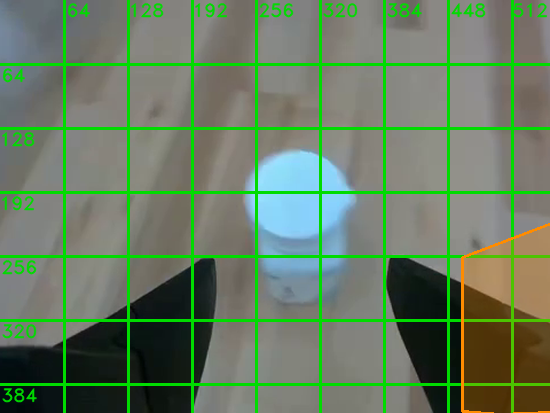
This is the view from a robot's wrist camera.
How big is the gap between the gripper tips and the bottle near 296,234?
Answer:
3 centimeters
